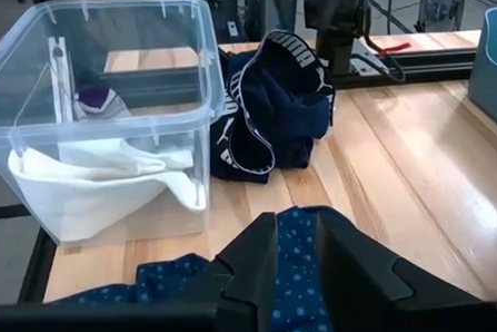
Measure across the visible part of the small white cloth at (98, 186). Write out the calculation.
True size: about 12.4 cm
Edges: (24, 198), (186, 173)
Size in the image = sqrt((186 - 24)^2 + (198 - 173)^2) = 164 px
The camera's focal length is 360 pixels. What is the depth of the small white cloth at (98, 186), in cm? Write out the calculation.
Depth = focal length * true size / size in the image = 360 * 12.4 / 164 = 27.2 cm
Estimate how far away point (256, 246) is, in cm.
8.0
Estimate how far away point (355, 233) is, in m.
0.089
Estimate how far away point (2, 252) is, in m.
1.251
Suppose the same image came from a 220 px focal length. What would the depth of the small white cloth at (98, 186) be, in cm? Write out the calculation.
Depth = focal length * true size / size in the image = 220 * 12.4 / 164 = 16.6 cm
